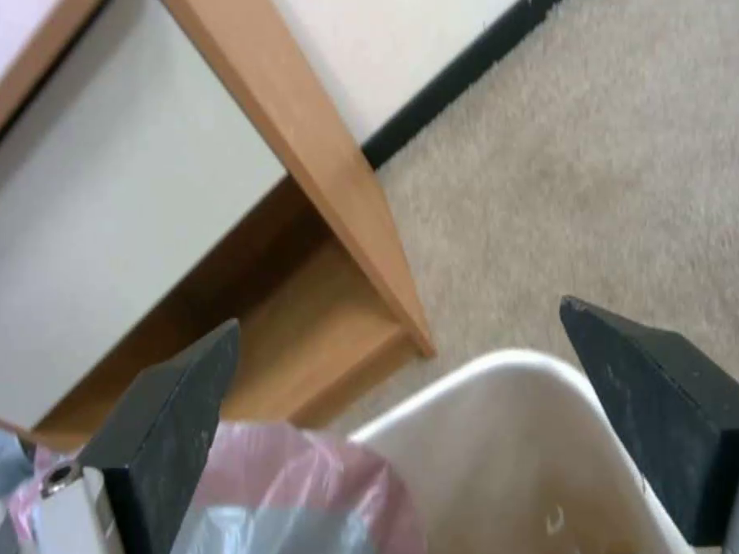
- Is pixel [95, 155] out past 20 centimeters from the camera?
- yes
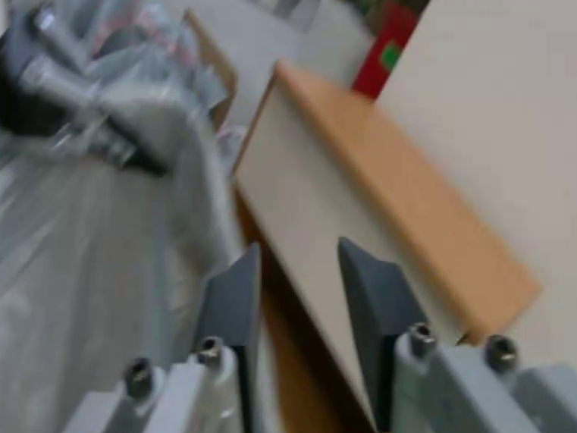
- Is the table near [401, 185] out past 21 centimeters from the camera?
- yes
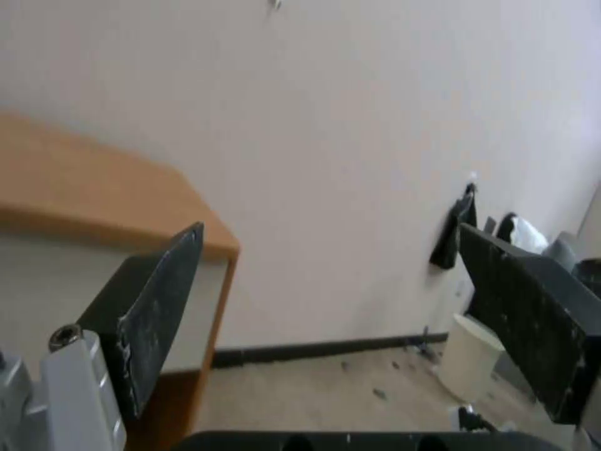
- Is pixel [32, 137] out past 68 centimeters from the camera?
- no
